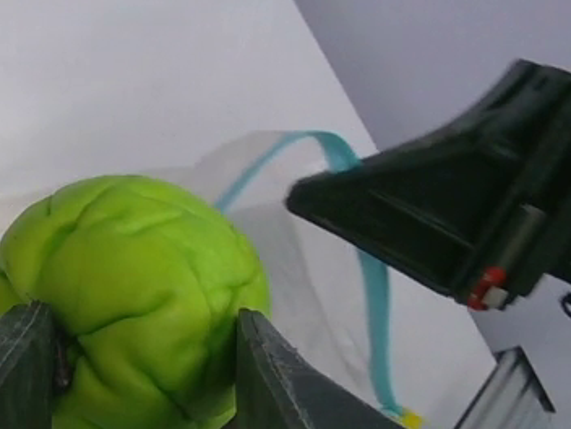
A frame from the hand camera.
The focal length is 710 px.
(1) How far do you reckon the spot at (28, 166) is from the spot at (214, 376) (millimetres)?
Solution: distance from the spot at (28, 166) to the spot at (214, 376) is roughly 419 millimetres
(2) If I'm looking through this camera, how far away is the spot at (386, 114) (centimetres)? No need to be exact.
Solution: Looking through the camera, the spot at (386, 114) is about 87 centimetres away.
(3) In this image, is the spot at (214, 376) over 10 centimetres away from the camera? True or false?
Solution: true
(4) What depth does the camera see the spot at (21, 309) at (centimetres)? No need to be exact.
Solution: The camera is separated from the spot at (21, 309) by 13 centimetres.
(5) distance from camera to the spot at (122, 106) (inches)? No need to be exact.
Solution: From the viewpoint of this photo, the spot at (122, 106) is 24 inches away.
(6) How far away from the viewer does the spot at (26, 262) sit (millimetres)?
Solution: The distance between the lens and the spot at (26, 262) is 144 millimetres.
